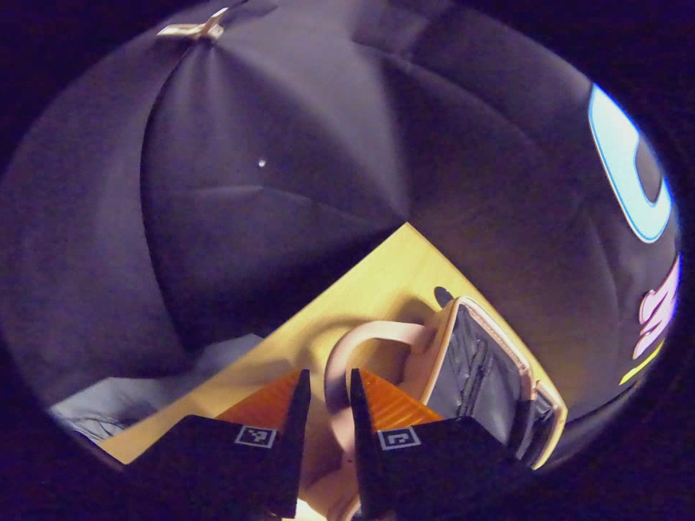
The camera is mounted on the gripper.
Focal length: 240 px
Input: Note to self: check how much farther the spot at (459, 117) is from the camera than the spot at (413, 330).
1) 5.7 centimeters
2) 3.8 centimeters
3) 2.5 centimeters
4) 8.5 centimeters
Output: 2) 3.8 centimeters
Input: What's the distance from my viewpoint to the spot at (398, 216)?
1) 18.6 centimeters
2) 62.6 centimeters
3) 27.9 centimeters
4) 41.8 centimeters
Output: 4) 41.8 centimeters
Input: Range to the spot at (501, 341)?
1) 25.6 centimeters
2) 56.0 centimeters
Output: 1) 25.6 centimeters
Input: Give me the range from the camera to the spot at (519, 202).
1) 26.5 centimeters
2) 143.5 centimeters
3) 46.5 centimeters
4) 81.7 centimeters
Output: 1) 26.5 centimeters
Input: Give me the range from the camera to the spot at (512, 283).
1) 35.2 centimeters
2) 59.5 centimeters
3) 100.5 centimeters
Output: 1) 35.2 centimeters
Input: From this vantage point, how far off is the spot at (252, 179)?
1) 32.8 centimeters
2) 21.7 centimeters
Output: 1) 32.8 centimeters
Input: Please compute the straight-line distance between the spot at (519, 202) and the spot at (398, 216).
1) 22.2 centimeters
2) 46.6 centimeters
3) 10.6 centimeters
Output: 1) 22.2 centimeters
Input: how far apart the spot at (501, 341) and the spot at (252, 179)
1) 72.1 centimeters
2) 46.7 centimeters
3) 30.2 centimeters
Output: 2) 46.7 centimeters
